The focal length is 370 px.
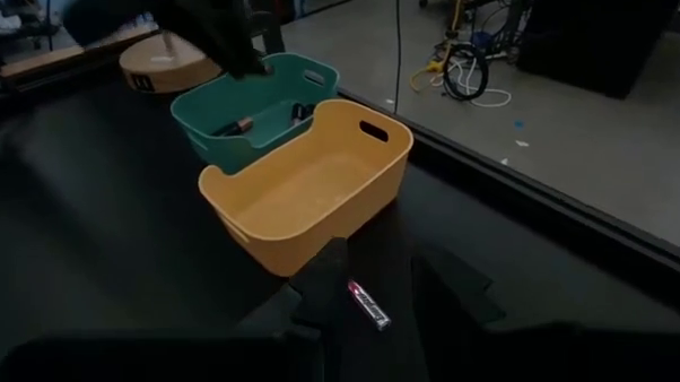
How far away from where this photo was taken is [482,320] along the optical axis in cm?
6.0

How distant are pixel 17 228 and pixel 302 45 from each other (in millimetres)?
2463

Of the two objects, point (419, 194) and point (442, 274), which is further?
point (419, 194)

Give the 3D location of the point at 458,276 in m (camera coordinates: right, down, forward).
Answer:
(0.025, 0.018, 0.077)

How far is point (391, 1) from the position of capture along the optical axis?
10.197ft

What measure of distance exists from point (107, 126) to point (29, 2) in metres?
4.16

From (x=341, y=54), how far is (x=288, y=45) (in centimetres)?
41.8

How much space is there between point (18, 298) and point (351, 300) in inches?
9.73

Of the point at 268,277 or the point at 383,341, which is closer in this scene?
the point at 383,341

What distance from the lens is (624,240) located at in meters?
0.26

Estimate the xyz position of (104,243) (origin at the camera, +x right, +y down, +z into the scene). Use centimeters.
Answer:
(-19.7, 4.4, 30.2)

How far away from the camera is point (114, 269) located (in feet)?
0.93

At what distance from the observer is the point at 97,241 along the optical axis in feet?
1.00

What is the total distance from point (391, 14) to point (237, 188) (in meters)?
3.00

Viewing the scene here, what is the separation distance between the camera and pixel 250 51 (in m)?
0.32

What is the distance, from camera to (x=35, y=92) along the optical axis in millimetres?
484

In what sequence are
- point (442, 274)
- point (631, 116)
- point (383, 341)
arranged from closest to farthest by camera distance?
point (442, 274) < point (383, 341) < point (631, 116)

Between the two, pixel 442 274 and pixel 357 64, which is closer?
pixel 442 274

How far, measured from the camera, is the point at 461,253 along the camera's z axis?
0.919 feet

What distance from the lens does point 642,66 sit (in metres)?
1.78

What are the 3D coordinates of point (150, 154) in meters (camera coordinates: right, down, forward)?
(-0.202, -0.039, 0.389)

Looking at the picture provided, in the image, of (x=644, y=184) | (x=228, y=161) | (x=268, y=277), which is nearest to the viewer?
(x=268, y=277)

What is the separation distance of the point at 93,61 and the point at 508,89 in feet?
6.62
